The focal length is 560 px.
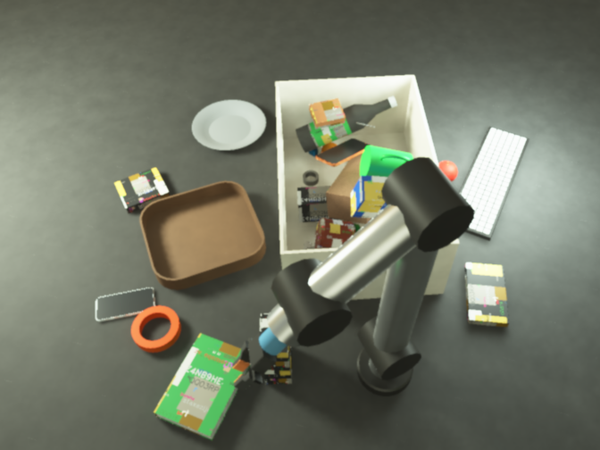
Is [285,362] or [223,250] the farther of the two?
[223,250]

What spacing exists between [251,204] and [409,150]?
0.51m

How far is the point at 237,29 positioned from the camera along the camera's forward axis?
216.1 centimetres

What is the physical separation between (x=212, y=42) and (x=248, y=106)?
421 mm

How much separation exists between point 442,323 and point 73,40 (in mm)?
1699

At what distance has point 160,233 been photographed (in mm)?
1568

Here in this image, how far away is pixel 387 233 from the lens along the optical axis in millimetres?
827

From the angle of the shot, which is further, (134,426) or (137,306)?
(137,306)

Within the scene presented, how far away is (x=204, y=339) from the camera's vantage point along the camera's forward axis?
4.383ft

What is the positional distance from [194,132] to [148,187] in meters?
0.25

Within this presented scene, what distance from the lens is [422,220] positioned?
30.78 inches

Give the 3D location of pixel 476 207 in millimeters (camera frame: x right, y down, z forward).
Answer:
(497, -49, 1565)

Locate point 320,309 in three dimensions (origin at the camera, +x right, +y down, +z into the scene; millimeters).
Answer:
(31, 129, 861)

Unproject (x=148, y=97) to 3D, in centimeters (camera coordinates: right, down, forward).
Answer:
(-51.0, -42.9, 192.8)

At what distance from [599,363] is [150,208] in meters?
1.21

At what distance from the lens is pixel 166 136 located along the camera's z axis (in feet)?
5.94

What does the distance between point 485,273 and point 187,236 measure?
0.80 m

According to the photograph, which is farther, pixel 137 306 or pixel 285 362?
pixel 137 306

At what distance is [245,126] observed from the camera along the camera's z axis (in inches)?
71.66

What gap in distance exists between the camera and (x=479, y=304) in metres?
1.37

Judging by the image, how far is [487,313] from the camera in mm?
1356
